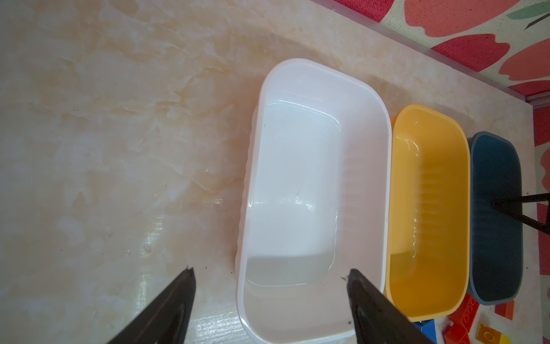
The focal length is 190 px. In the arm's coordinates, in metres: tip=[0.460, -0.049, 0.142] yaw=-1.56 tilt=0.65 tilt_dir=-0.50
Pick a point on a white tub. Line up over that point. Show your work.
White tub: pixel (297, 178)
Spot straight below the gripper: (241, 243)
Error right in the picture ≈ 0.086 m
Error up in the picture ≈ 0.052 m
Picture right, in the arm's axes = (cos(yaw), sin(yaw)) = (cos(-1.56), sin(-1.56)) = (0.011, -1.000)
Picture up, in the arm's axes = (-sin(yaw), cos(yaw)) = (1.000, 0.011)
Move = error right × picture right + error up × picture up = 0.086 × (0.011, -1.000) + 0.052 × (1.000, 0.011) = (0.053, -0.085) m
Goal = tip + move = (0.460, -0.049) + (0.053, -0.085) = (0.513, -0.134) m
Distance to move = √(0.053² + (-0.085)²) = 0.100 m
Lined up to begin with (within 0.02 m)? 0.100 ≥ 0.02, so no
